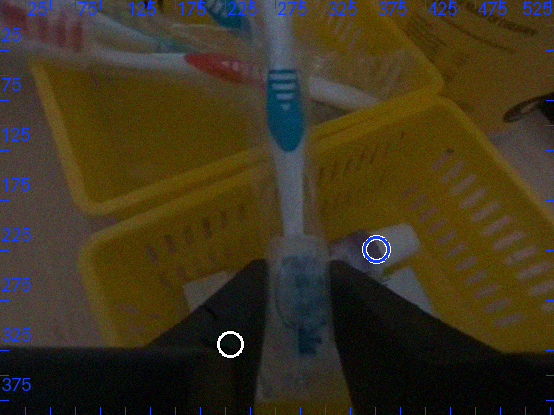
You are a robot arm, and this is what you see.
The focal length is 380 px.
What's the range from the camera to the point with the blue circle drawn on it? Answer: approx. 6.3 in
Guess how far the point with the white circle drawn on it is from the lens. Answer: approx. 2.4 in
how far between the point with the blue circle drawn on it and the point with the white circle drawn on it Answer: approx. 4.4 in
